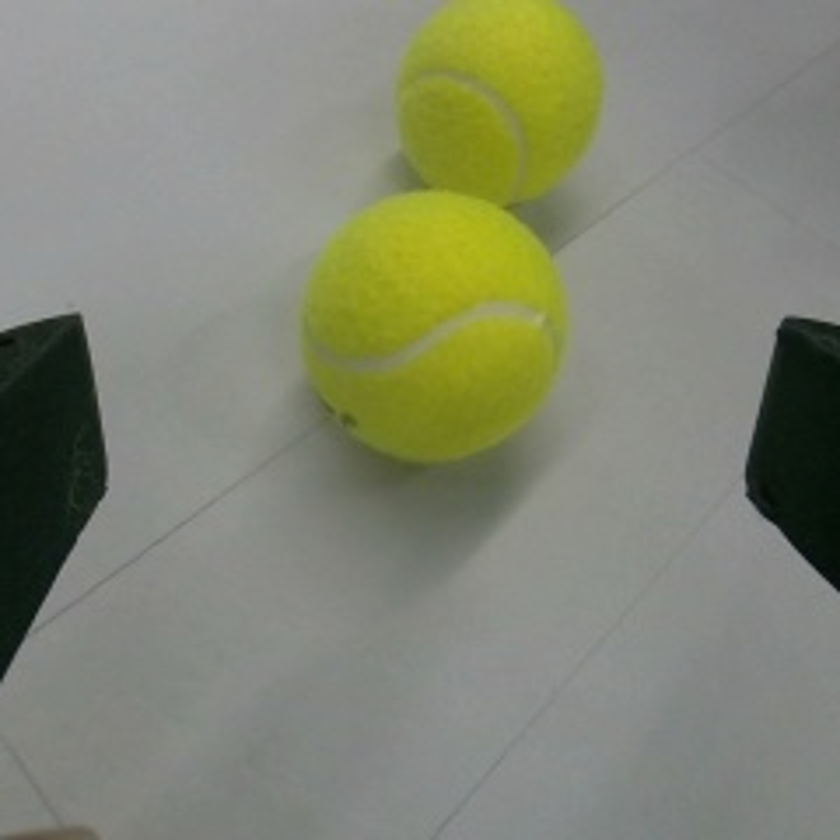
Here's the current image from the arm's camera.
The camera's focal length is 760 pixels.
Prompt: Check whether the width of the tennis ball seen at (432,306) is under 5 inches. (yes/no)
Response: yes

